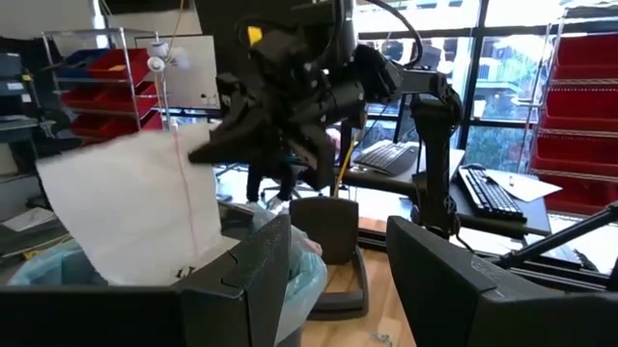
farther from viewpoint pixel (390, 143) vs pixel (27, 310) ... pixel (390, 143)
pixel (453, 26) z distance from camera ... 290.5 centimetres
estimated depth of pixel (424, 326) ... 7.8 centimetres
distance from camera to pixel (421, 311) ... 8.0 centimetres
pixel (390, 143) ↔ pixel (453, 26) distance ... 211.5 centimetres
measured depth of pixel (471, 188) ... 116.9 centimetres
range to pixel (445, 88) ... 56.9 centimetres
